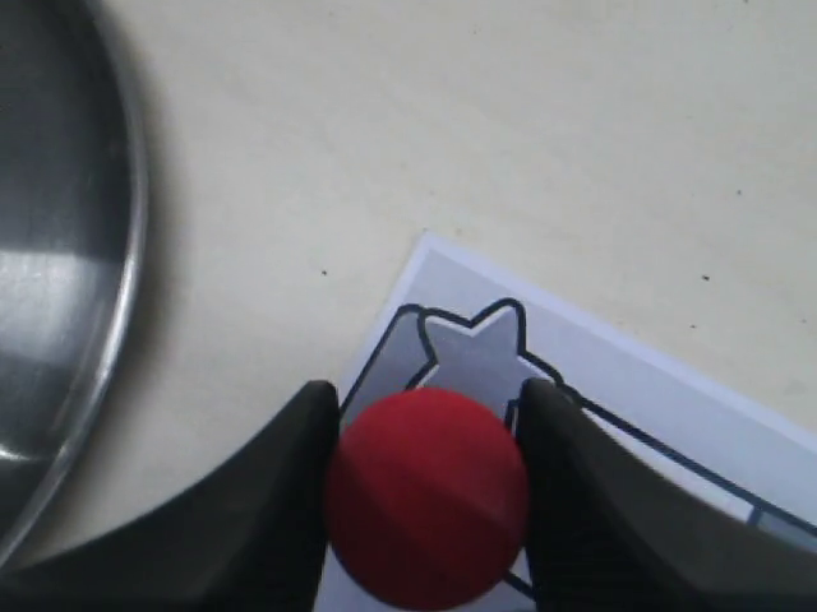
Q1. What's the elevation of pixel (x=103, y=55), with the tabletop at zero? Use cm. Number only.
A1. 1.5

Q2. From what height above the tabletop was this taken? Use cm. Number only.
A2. 16.6

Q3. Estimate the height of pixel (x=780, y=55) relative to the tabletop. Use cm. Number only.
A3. 0.0

